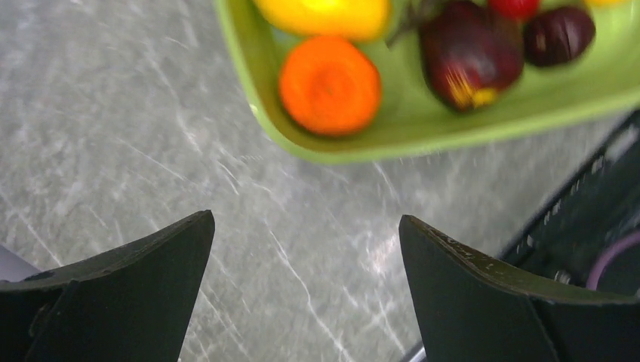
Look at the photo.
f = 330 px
<question>With respect to the picture, does the maroon fruit at (558, 34) head down or up to reach the lime green tray at (565, 94)?
Options: down | up</question>
<answer>down</answer>
<question>Which direction should the gripper move sideways to give the lime green tray at (565, 94) a wide berth?
Options: right | left</question>
<answer>left</answer>
<question>In this image, should the gripper shift left or right to widen the gap between itself and the maroon fruit at (558, 34)?
Options: left | right</question>
<answer>left</answer>
